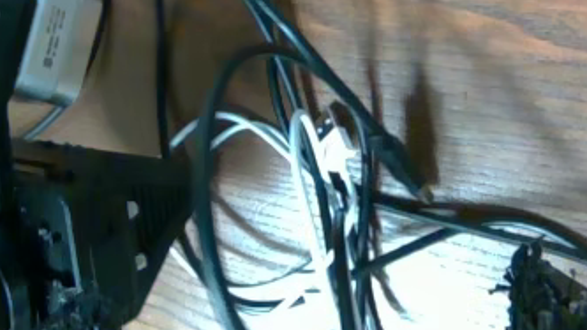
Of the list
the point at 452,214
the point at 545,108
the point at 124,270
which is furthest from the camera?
the point at 452,214

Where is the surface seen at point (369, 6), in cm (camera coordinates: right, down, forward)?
(3.2, -6.7, 23.8)

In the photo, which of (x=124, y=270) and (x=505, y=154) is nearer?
(x=124, y=270)

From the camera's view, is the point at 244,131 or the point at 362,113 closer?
the point at 362,113

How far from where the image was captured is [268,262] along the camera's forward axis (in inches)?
11.07

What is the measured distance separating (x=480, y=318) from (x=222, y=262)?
0.124 metres

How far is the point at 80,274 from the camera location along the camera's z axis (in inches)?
7.06

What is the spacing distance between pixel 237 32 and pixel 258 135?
0.049 meters

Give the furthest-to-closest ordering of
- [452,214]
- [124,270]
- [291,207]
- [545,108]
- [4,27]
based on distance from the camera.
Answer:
1. [291,207]
2. [452,214]
3. [545,108]
4. [124,270]
5. [4,27]

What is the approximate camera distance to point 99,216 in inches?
7.28

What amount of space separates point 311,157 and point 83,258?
0.364ft

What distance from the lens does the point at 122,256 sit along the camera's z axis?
0.651ft

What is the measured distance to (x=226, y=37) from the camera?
26.6 centimetres

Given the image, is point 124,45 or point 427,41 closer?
point 427,41

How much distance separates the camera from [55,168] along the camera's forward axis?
0.634 ft

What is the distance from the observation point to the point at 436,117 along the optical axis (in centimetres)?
23.7

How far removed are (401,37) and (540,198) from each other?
85 mm

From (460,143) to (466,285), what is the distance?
0.199 ft

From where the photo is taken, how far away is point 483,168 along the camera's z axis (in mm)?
234

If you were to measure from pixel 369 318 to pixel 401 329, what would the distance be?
0.048ft

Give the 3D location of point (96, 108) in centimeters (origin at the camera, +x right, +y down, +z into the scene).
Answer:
(-10.5, -3.0, 30.3)

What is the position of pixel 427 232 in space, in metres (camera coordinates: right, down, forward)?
(0.057, 0.028, 0.248)

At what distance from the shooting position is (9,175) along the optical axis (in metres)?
0.179
